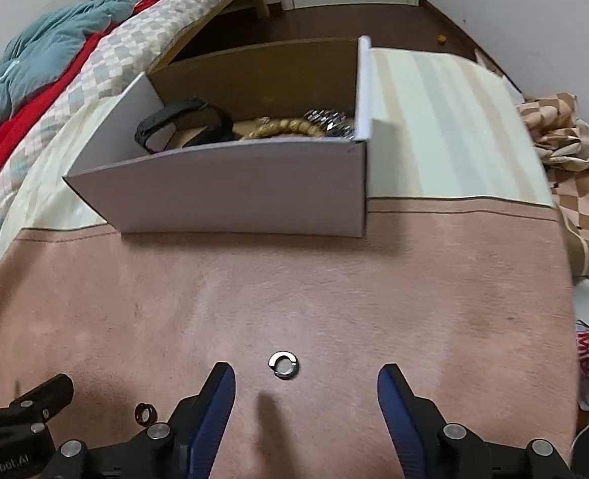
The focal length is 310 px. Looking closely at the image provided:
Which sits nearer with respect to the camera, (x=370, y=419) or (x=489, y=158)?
(x=370, y=419)

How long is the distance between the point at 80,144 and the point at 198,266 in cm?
29.3

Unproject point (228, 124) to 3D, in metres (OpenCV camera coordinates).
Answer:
(-0.052, -0.093, 0.234)

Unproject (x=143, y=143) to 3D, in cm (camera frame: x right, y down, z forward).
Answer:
(-10.4, -7.0, 19.4)

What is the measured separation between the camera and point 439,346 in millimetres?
135

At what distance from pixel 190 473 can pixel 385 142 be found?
22.4cm

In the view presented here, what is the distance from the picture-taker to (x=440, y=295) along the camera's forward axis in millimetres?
149

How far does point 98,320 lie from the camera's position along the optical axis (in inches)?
7.08

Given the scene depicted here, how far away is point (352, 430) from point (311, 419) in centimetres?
2.0

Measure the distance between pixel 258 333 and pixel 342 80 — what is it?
0.605 feet

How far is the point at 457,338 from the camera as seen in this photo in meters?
0.135

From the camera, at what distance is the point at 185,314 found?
170mm

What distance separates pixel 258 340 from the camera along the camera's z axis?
0.154 meters

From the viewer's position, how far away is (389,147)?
213 mm

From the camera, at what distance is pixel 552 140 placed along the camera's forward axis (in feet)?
1.435

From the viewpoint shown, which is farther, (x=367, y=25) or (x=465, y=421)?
(x=367, y=25)

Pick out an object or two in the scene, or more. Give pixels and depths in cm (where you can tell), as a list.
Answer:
- silver open ring (284, 366)
- white cardboard box (232, 193): 15.9 cm
- dark ring (144, 413)
- metal bracelet (331, 119)
- black band (186, 122)

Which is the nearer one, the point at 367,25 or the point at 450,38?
the point at 450,38
